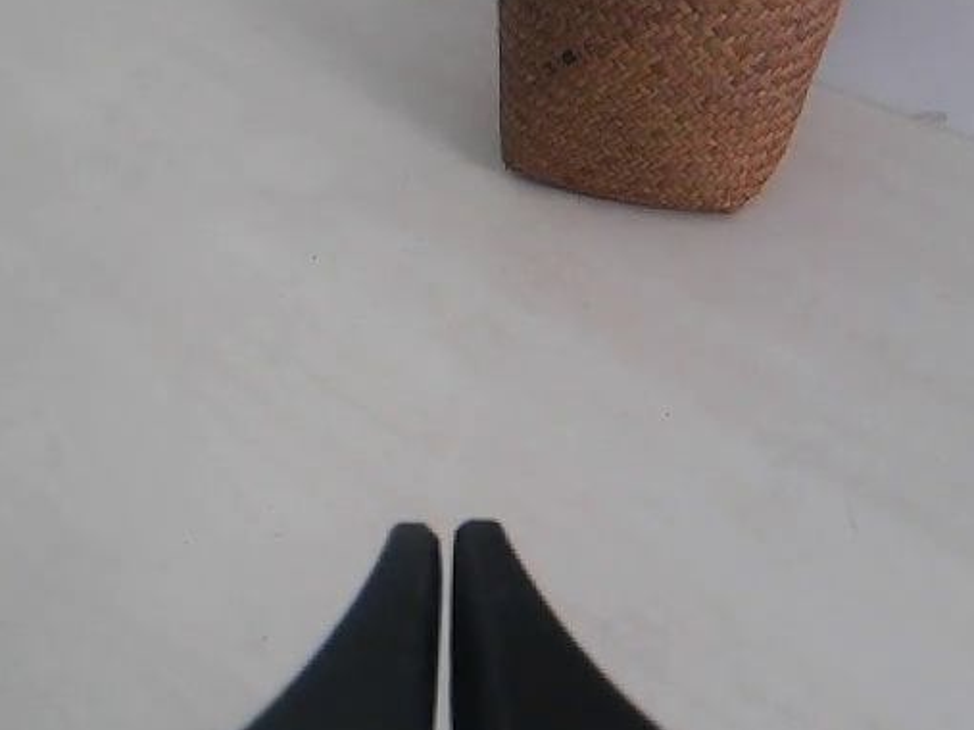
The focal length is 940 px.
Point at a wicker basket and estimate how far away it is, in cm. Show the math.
Location: (671, 47)
Edge pixels: (500, 63), (819, 63)
Apparent size = 819 - 500 = 319 px
Real size ≈ 17.7 cm
Distance from the camera = focal length · real size / apparent size = 940 · 17.7 / 319 = 52.2 cm
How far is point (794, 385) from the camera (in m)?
0.475
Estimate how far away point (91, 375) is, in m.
0.485
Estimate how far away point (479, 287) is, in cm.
53.0
